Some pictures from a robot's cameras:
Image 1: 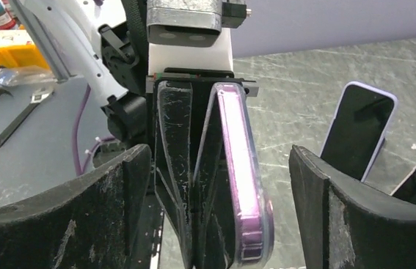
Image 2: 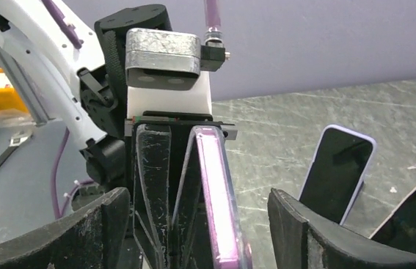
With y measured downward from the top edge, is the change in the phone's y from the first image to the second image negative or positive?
positive

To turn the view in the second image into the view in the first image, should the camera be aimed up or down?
down

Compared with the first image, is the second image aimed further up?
yes

